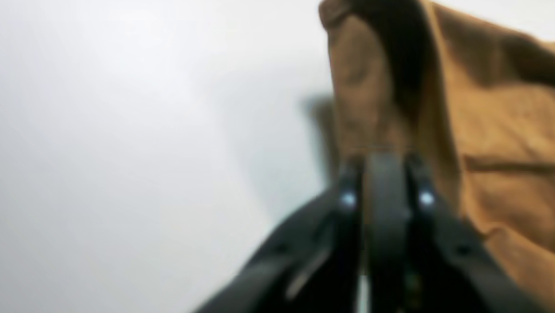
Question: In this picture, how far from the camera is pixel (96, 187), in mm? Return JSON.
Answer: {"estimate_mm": 181}

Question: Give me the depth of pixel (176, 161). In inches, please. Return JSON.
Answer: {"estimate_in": 7.5}

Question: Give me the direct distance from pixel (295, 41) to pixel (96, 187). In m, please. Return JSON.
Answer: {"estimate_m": 0.110}

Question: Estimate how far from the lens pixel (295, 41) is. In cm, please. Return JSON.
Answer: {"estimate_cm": 22.2}

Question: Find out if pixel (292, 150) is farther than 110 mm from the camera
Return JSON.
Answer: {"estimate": true}

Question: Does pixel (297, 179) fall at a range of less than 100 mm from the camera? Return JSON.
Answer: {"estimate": false}

